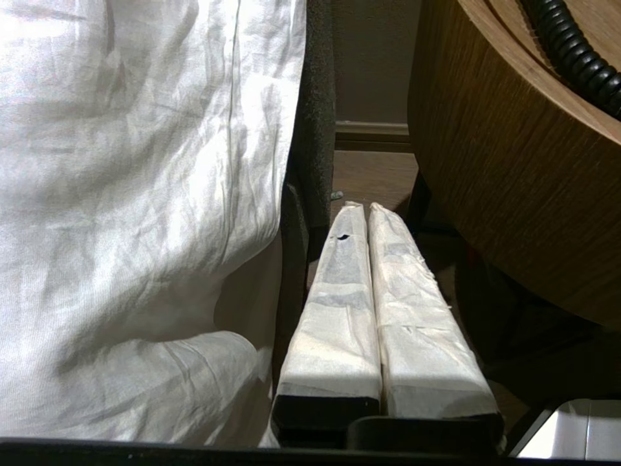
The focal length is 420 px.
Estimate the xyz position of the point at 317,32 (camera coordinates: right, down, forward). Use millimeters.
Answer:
(7, -187, 393)

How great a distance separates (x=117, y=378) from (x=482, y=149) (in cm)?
22.7

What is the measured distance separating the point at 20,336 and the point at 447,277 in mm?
749

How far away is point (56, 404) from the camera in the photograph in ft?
0.451

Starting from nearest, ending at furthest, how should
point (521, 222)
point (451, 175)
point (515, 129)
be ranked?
1. point (515, 129)
2. point (521, 222)
3. point (451, 175)

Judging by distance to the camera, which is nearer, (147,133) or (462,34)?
(147,133)

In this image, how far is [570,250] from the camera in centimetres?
24.3

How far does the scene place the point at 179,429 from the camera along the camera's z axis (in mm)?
180

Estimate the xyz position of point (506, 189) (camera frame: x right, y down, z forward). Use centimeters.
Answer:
(12.1, -2.6, 25.3)

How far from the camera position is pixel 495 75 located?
0.212m

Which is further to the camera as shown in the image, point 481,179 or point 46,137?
point 481,179

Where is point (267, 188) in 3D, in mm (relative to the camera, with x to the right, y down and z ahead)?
(-23, -24, 234)

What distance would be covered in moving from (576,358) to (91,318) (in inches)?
31.28

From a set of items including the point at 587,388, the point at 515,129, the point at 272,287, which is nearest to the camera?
the point at 515,129

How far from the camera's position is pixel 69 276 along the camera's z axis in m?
0.145

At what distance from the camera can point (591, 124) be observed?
18.0cm

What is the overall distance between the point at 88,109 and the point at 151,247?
0.055 m

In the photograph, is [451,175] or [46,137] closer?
[46,137]

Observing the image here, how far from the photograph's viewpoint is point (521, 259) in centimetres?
28.5

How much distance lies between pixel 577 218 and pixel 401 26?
0.562m

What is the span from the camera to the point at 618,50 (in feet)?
0.668

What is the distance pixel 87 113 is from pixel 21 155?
0.028m

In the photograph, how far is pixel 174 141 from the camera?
0.194m
